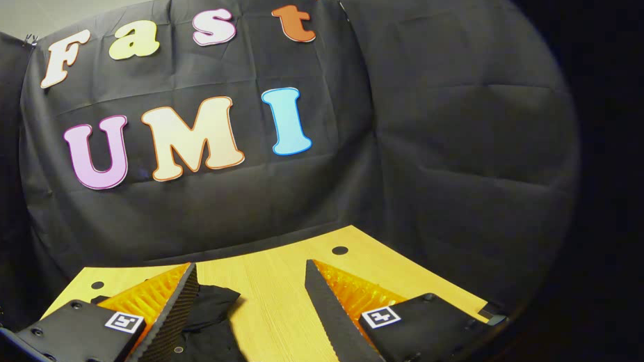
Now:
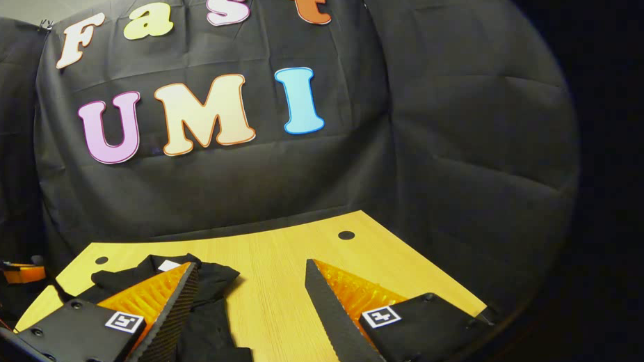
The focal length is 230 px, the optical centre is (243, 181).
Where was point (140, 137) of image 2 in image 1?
[128, 162]
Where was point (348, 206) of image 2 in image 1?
[338, 222]
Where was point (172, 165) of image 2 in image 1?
[162, 190]
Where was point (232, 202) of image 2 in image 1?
[224, 225]
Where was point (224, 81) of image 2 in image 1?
[211, 103]
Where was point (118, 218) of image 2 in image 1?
[110, 243]
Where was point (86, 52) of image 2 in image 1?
[71, 72]
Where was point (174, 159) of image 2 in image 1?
[163, 185]
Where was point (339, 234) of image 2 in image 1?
[333, 250]
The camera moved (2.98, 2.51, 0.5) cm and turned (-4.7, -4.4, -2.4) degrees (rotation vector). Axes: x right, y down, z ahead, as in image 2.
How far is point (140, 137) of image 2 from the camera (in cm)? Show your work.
Match in image 1: (128, 162)
Lens distortion: too large to triangulate
Depth ≈ 79.6 cm
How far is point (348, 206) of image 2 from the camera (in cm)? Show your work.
Match in image 1: (338, 222)
Lens distortion: too large to triangulate
Depth ≈ 93.4 cm
